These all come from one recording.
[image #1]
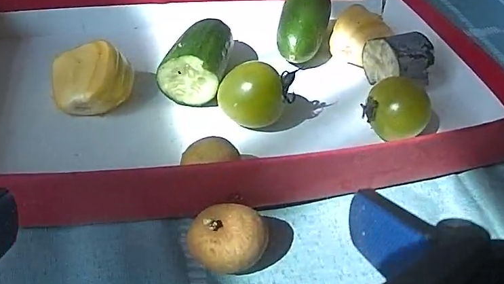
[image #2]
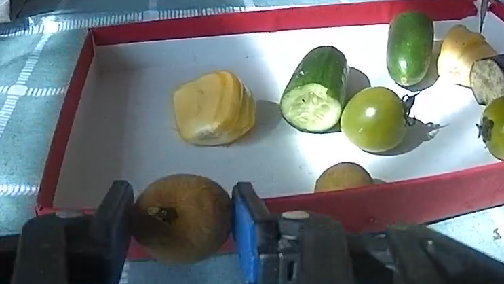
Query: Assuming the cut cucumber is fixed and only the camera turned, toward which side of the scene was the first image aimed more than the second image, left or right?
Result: right
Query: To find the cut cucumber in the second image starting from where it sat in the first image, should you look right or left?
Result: right
